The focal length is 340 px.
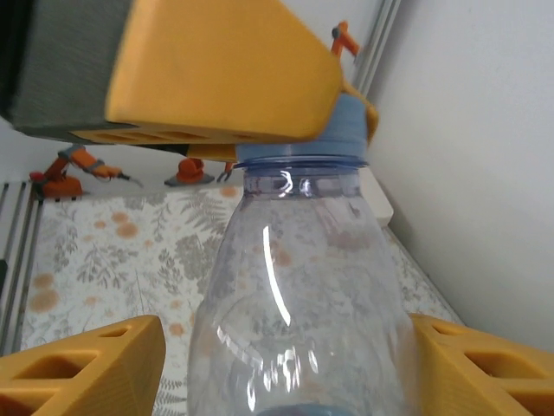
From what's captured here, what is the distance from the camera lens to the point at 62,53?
0.212 ft

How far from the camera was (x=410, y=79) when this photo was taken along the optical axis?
0.762 meters

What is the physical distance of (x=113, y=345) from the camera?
0.073 m

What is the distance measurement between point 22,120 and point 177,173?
0.788 metres

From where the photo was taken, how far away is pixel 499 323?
614 mm

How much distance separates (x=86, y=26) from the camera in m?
0.061

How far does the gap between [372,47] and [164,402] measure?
0.785 metres

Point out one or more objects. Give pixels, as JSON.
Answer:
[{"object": "clear bottle", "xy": [303, 295]}]

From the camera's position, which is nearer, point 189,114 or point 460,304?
point 189,114

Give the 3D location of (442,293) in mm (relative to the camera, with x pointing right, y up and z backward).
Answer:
(356, -186, -732)

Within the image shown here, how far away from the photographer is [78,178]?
0.747 m

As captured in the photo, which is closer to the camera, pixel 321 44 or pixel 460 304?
pixel 321 44

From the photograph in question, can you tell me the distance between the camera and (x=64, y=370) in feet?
0.238

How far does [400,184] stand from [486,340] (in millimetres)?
799

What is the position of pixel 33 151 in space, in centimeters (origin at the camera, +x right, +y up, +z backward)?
(-48.8, 11.2, -67.3)

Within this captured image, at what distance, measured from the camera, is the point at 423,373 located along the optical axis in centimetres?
7.8

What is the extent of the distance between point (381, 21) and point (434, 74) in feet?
0.536

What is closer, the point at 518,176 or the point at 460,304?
the point at 518,176
